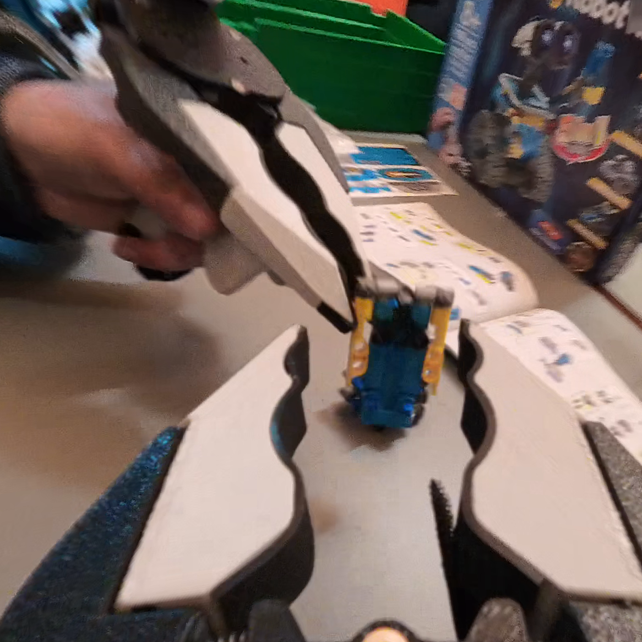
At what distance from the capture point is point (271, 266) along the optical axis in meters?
0.180

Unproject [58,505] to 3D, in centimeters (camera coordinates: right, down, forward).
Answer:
(-11.3, 8.5, 21.1)

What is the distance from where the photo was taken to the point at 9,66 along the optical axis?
267 mm

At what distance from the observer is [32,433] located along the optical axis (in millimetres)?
238

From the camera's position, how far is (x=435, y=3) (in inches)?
39.04

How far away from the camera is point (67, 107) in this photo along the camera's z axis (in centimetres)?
24.0

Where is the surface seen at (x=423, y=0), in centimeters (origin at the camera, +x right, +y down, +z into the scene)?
(23.1, -65.3, 98.9)

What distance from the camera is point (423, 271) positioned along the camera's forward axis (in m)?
0.362

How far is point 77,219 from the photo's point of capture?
10.55 inches

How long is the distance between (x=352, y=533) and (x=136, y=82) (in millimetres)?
205

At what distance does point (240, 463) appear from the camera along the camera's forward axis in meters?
0.084

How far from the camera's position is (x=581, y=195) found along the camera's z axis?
1.361 feet

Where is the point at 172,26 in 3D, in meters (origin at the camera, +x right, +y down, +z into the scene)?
(-0.055, -0.114, 0.205)
